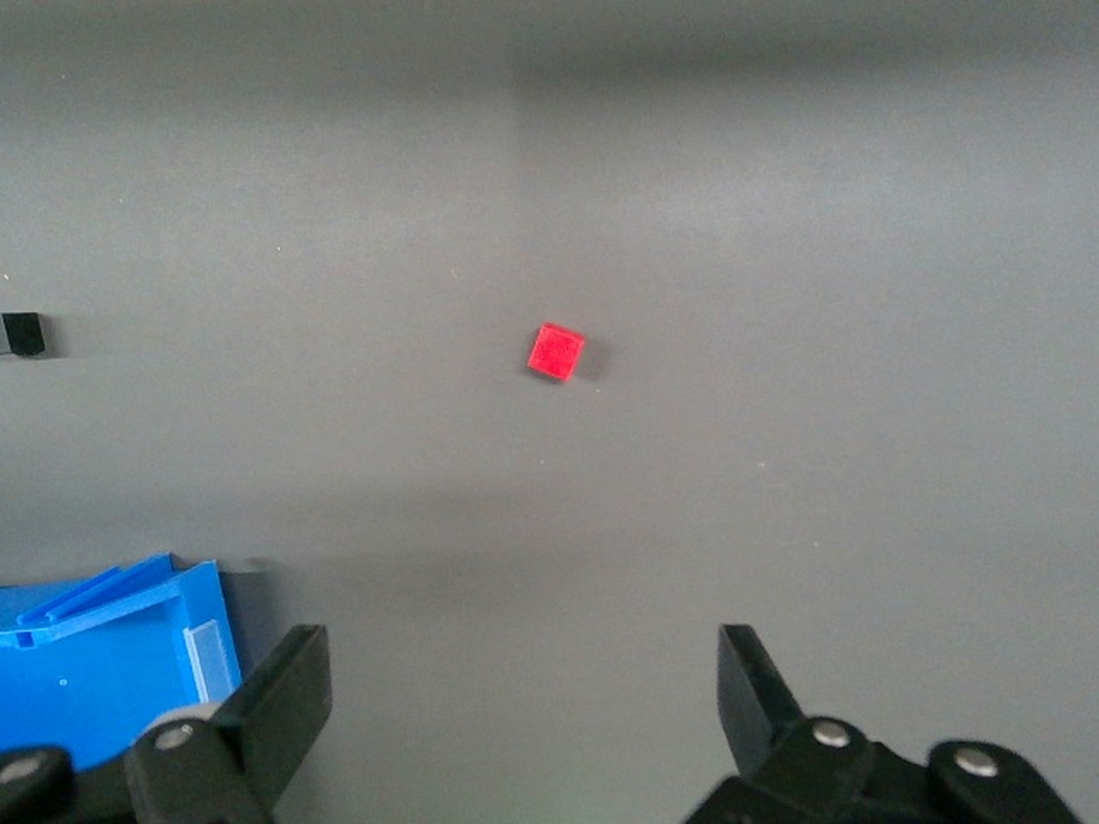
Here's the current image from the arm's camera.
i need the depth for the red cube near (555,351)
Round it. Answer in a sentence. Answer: In camera coordinates, the red cube near (555,351) has a depth of 55 cm.
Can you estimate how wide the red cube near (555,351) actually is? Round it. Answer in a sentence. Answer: To grasp the red cube near (555,351), the gripper must open about 4 cm.
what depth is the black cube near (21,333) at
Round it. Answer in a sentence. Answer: The estimated depth of the black cube near (21,333) from the camera is 59 cm.
